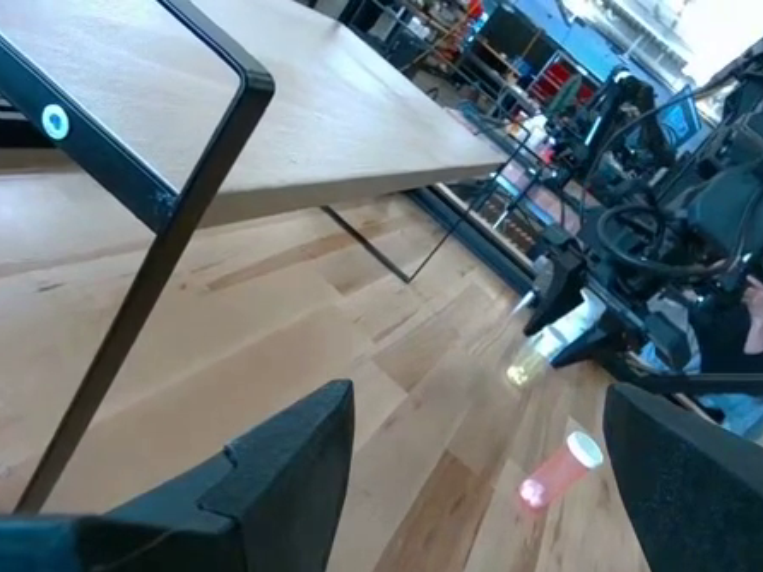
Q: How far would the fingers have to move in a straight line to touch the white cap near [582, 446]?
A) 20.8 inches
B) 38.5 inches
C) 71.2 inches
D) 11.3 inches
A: D)
